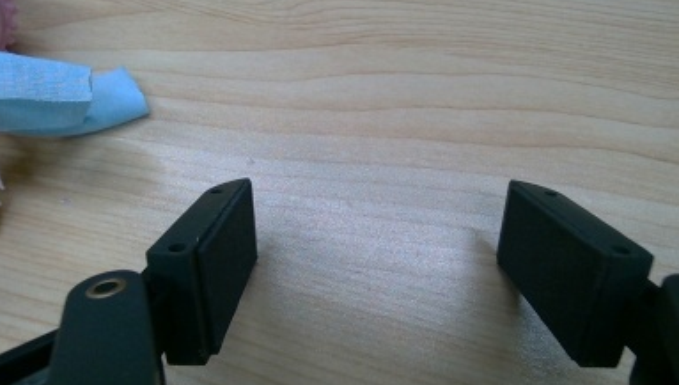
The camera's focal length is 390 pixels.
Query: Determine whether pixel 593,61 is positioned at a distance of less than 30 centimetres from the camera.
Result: yes
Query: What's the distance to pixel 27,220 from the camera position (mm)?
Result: Depth: 111 millimetres.
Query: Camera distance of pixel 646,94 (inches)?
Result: About 5.2 inches.
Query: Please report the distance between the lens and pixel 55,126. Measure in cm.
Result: Roughly 11.2 centimetres.
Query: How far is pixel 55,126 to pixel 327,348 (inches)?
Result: They're about 3.9 inches apart.
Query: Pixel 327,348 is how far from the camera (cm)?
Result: About 9.4 centimetres from the camera.
